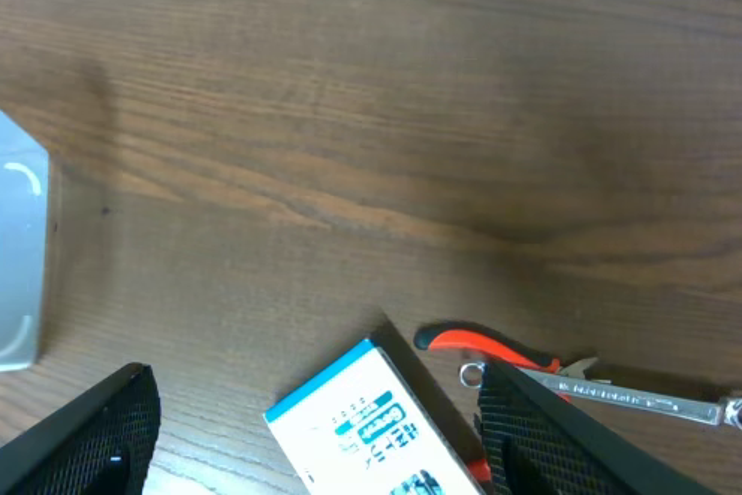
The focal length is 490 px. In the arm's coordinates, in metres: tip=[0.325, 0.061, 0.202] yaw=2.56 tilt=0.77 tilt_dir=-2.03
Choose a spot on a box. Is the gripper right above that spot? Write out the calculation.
Box: pixel (359, 437)
Where the gripper would land: (347, 397)
Error right in the picture ~ 0.006 m
Error up in the picture ~ -0.020 m
Picture right, in the arm's axes = (cos(yaw), sin(yaw)) = (cos(2.56), sin(2.56)) = (-0.836, 0.549)
Picture up, in the arm's axes = (-sin(yaw), cos(yaw)) = (-0.549, -0.836)
Move = error right * picture right + error up * picture up = 0.006 * (-0.836, 0.549) + (-0.020) * (-0.549, -0.836) = (0.006, 0.020) m
Target = tip + move = (0.325, 0.061) + (0.006, 0.020) = (0.331, 0.081) m
Length of the move = sqrt(0.006**2 + 0.020**2) = 0.021 m
Lined up (within 0.02 m)? 0.021 >= 0.02, so no
